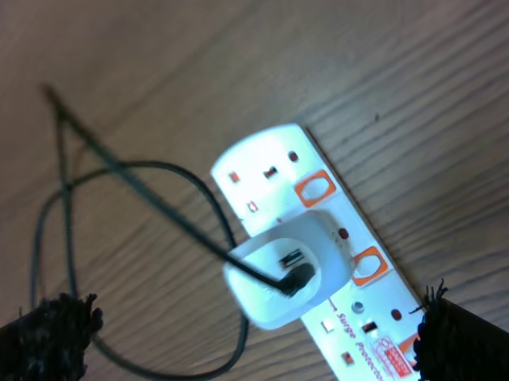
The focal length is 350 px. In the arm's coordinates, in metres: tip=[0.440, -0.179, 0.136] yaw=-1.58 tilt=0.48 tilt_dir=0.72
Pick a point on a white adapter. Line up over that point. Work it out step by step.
White adapter: at (296, 243)
Going straight down, the gripper lands at: (313, 245)
Offset right in the picture: about -0.009 m
Offset up in the picture: about 0.000 m
Picture right, in the arm's axes = (cos(yaw), sin(yaw)) = (cos(-1.58), sin(-1.58)) = (-0.009, -1.000)
Picture up, in the arm's axes = (-sin(yaw), cos(yaw)) = (1.000, -0.009)
Move = offset right * picture right + offset up * picture up = -0.009 * (-0.009, -1.000) + 0.000 * (1.000, -0.009) = (0.000, 0.009) m
Goal = tip + move = (0.440, -0.179) + (0.000, 0.009) = (0.440, -0.170) m
Length of the move = sqrt(0.000^2 + 0.009^2) = 0.009 m
Lined up already (within 0.02 m)? 0.009 < 0.02, so yes
